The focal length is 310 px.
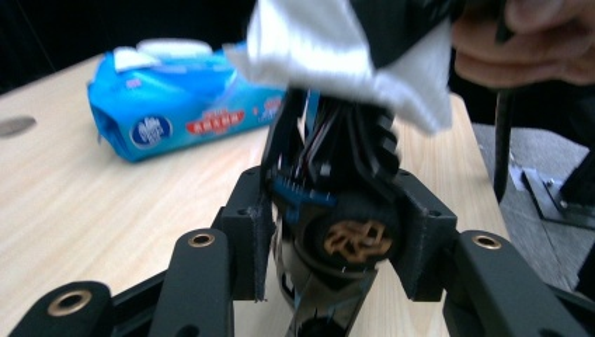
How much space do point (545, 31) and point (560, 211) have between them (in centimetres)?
136.3

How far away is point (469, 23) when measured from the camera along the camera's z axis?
144mm

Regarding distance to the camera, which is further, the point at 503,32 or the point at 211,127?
the point at 211,127

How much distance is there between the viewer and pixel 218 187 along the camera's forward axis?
10.67 inches

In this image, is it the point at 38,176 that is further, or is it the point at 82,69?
the point at 82,69

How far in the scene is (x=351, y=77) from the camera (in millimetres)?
83

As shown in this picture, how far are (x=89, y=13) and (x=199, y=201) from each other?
4.206ft

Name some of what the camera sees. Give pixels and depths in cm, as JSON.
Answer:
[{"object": "wipe", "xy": [316, 42], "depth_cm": 8.1}]

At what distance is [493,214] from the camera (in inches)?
9.85

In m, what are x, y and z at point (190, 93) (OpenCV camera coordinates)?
(-0.101, -0.071, 0.285)

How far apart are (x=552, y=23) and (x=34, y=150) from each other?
41.3 centimetres

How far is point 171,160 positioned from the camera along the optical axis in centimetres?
30.0

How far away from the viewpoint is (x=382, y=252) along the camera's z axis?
0.079 meters

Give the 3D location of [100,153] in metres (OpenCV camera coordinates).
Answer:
(-0.200, -0.015, 0.308)

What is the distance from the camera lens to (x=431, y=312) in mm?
186

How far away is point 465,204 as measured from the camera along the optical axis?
258mm

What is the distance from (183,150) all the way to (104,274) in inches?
5.57
